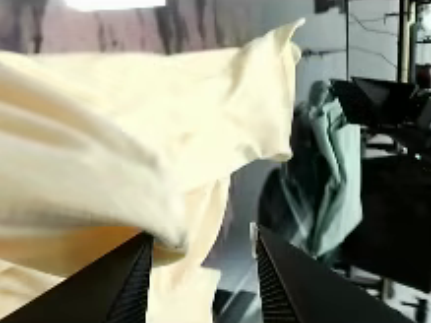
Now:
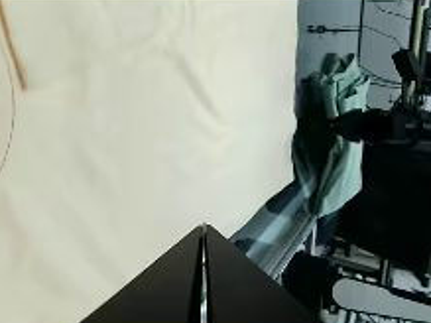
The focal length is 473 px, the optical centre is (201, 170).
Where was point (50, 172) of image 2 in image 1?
out of view
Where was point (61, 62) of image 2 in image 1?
out of view
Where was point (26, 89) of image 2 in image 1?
out of view
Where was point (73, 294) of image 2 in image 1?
out of view
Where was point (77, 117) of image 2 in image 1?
out of view
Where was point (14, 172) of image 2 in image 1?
out of view
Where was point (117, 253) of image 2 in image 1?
out of view
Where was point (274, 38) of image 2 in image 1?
[253, 74]
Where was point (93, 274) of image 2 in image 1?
out of view
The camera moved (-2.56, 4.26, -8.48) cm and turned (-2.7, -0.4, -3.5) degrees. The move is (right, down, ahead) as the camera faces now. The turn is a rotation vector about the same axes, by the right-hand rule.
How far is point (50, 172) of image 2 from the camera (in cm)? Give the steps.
In image 1: out of view, so can't triangulate
Depth by eye: about 32.9 cm
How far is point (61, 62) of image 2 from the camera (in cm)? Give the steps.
In image 1: out of view, so can't triangulate
Depth by eye: about 32.0 cm
